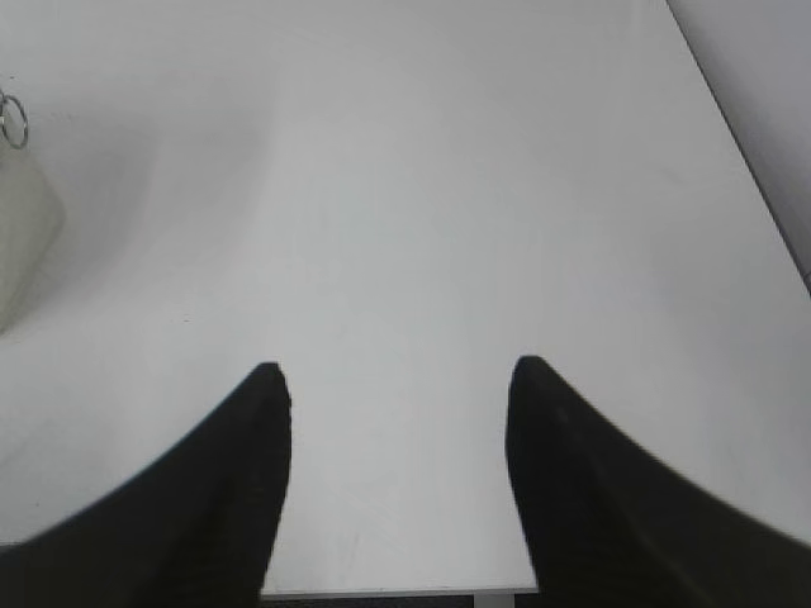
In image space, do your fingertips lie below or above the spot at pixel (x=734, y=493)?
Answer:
Above.
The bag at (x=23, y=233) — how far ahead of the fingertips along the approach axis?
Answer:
0.251 m.
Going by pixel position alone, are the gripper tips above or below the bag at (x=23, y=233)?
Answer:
Below.
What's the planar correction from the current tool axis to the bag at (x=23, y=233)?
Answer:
Left: 0.217 m and down: 0.053 m.
